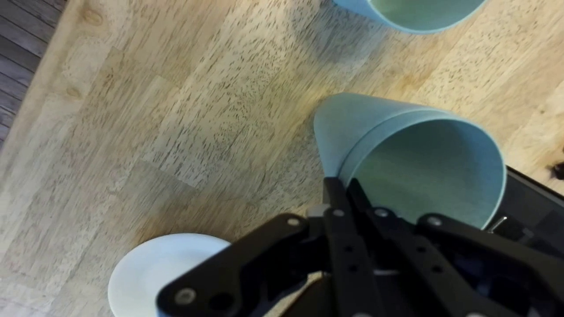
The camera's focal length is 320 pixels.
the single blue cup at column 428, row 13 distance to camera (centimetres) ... 20.2
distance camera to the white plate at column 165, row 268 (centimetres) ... 36.9
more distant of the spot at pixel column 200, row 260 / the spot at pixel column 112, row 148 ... spot at pixel column 200, row 260
